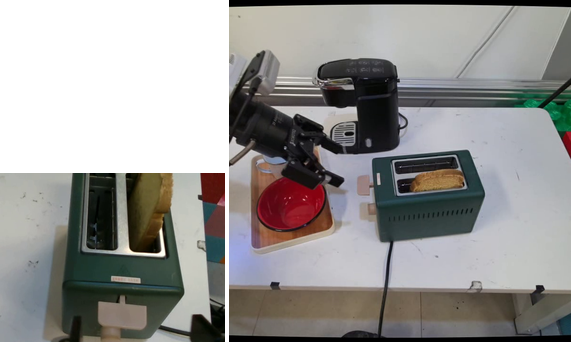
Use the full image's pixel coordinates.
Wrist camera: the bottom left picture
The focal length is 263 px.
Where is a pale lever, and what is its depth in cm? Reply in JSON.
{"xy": [122, 314], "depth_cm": 26.9}
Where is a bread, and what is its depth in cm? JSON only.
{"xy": [149, 208], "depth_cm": 29.9}
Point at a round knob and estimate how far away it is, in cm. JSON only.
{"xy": [110, 335], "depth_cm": 31.3}
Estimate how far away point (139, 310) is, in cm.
27.1
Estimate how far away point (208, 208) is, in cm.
94.0
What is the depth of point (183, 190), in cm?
58.2
